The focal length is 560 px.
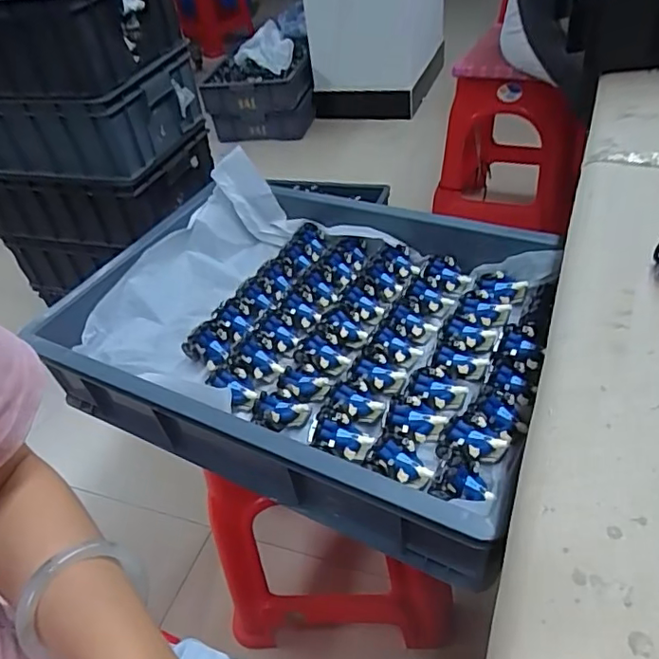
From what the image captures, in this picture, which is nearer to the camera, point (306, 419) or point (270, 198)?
point (306, 419)

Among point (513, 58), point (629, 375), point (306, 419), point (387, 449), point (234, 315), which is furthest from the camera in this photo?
point (513, 58)

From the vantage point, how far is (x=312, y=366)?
65.7cm

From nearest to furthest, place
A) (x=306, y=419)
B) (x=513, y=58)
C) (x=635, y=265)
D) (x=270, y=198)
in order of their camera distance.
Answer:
(x=635, y=265), (x=306, y=419), (x=270, y=198), (x=513, y=58)

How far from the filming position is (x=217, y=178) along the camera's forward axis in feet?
3.046

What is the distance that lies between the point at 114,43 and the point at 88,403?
3.052 ft

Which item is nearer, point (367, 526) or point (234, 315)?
point (367, 526)

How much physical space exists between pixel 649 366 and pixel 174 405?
0.416 m

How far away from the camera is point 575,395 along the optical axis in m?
0.366

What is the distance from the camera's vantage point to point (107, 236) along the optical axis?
1.459 meters

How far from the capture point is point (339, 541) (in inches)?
40.89

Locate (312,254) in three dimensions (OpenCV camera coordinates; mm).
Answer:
(-27, -99, 849)

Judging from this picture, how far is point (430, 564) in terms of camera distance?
1.672ft

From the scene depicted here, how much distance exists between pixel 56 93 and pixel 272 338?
0.908m

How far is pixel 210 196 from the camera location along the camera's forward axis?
0.918 metres

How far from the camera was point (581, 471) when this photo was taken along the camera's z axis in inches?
12.53

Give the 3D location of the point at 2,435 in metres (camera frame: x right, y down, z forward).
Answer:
(-0.169, 0.057, 0.281)

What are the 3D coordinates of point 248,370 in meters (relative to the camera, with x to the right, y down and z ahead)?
(-0.095, 0.054, 0.654)

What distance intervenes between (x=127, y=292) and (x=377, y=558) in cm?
64.2

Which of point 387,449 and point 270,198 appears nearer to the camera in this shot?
point 387,449

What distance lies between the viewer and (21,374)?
296 millimetres

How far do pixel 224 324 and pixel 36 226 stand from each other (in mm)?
1106

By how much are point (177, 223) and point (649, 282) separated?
25.16 inches
